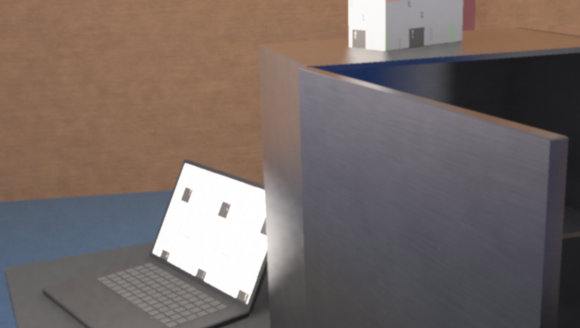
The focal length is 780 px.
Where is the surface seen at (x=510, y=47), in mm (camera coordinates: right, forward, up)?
(256, 918, 135)

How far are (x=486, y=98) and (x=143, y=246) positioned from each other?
0.80 meters

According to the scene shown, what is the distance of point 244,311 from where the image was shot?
127.7 cm

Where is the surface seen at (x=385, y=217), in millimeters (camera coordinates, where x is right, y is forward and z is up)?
(83, 685, -47)

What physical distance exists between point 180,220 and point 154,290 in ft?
0.56

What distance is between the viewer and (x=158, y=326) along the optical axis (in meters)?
1.23

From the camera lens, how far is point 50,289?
1.39 meters

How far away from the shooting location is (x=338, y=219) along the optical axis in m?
0.77

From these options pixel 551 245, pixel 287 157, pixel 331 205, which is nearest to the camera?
pixel 551 245

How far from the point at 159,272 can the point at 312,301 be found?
2.095 ft

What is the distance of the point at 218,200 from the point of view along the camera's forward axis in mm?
1421

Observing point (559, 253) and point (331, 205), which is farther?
point (331, 205)

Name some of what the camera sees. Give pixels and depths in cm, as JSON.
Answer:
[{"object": "box", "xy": [405, 14], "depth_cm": 93.2}, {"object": "laptop", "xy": [180, 270], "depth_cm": 144.2}]

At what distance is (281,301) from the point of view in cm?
106.2

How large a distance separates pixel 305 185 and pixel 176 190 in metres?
0.73

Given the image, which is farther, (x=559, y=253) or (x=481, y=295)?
(x=481, y=295)

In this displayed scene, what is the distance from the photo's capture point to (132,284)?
4.579 ft

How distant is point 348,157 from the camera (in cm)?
73.7
